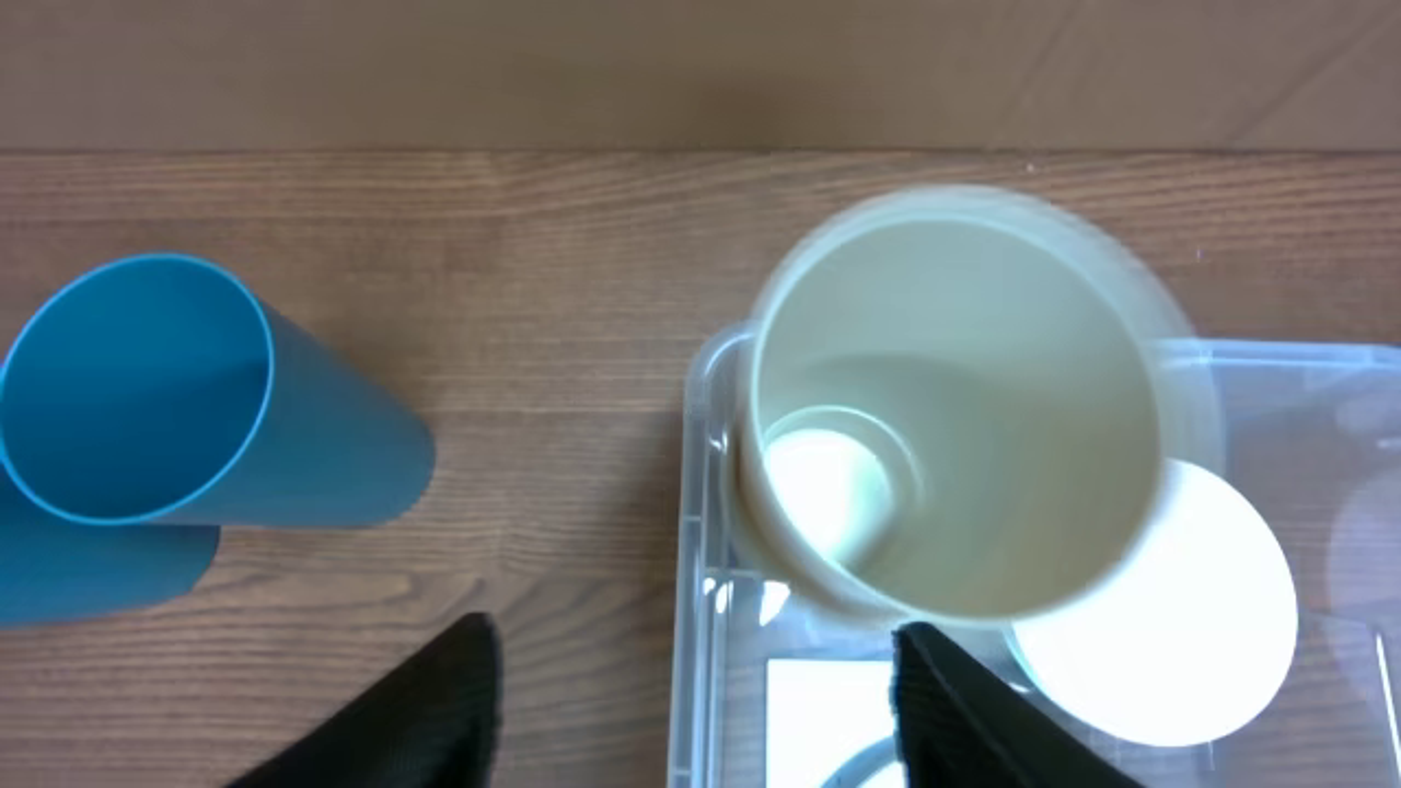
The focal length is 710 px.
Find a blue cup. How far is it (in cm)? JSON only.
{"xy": [187, 419], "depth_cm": 30.3}
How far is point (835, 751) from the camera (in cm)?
34.8
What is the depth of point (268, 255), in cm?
42.7
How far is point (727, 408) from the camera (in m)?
0.259
